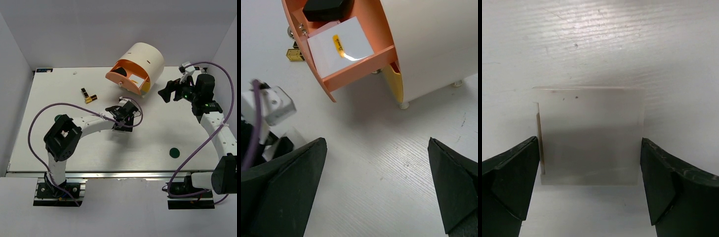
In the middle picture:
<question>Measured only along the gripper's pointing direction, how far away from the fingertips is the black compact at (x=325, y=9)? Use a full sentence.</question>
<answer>Along the gripper's pointing direction, the black compact at (x=325, y=9) lies ahead of the fingertips by 21.5cm.</answer>
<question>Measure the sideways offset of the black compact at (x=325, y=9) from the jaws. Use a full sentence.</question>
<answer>Relative to the jaws, the side-to-side position of the black compact at (x=325, y=9) is 8.0cm to the left.</answer>
